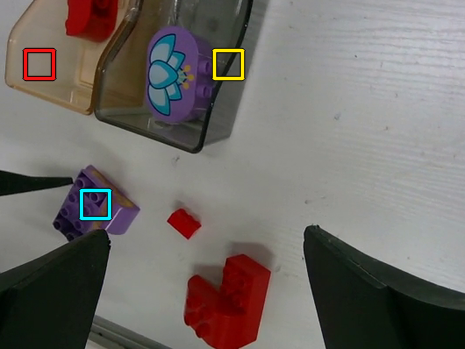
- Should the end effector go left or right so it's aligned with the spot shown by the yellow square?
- right
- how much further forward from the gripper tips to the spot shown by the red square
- 16.4 cm
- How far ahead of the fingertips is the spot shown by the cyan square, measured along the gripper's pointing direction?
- 8.7 cm
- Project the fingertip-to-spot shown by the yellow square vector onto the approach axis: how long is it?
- 10.6 cm
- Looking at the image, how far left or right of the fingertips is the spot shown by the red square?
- left: 13.1 cm
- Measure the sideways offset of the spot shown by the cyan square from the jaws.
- left: 9.2 cm
